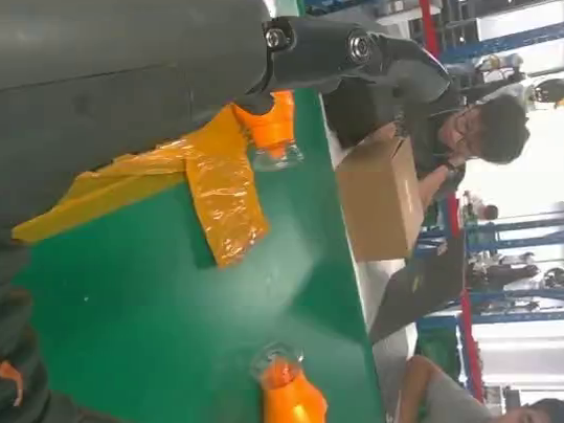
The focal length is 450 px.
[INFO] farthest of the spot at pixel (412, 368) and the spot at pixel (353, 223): spot at pixel (412, 368)
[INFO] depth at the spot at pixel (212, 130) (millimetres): 501
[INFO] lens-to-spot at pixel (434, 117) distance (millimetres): 1387
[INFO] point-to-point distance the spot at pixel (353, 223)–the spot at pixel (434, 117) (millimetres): 679
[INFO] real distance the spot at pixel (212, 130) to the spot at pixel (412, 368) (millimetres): 989
